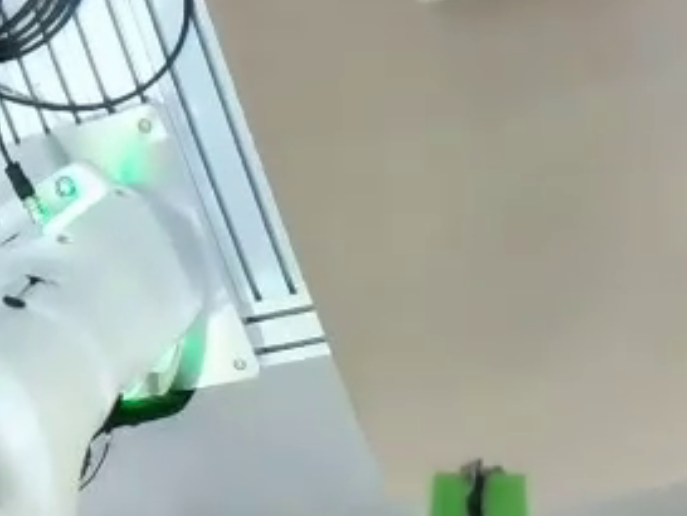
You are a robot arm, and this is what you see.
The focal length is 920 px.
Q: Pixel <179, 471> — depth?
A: Approx. 188.9 centimeters.
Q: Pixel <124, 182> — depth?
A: Approx. 67.3 centimeters.
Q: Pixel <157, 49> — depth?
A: Approx. 63.0 centimeters.
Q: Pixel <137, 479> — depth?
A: Approx. 192.7 centimeters.
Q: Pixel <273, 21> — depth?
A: Approx. 47.1 centimeters.
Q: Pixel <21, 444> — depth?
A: Approx. 47.3 centimeters.
